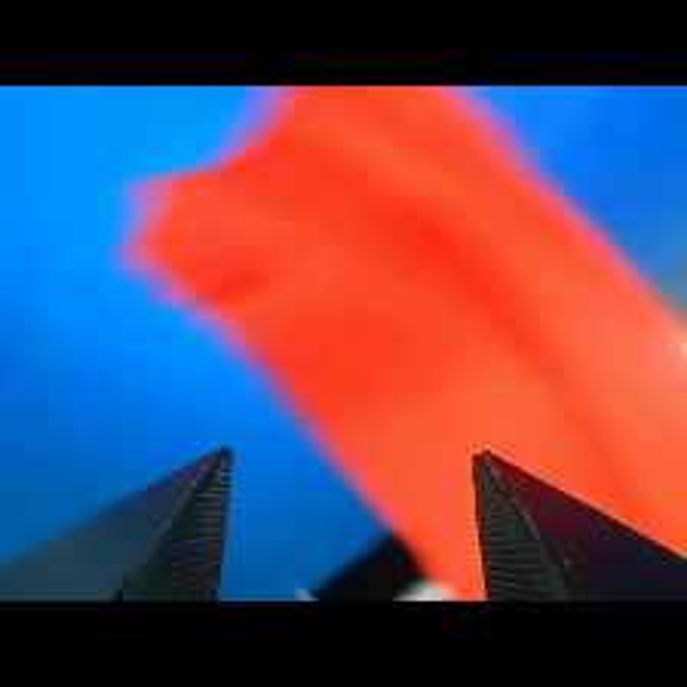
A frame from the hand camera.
Please report the distance between the lens and the point at x=467, y=504.
[a] 30.3 inches
[b] 64.7 inches
[c] 6.7 inches
[d] 14.2 inches
Answer: d
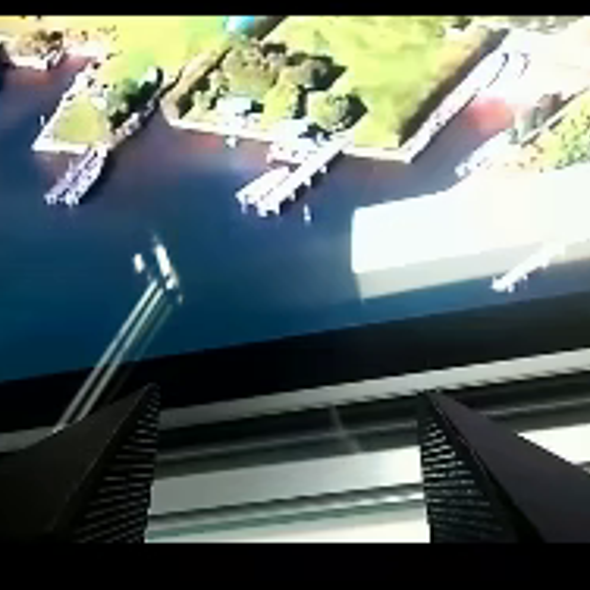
Please report the distance between the lens and the point at x=101, y=202.
[a] 8.2 inches
[b] 14.0 inches
Answer: b
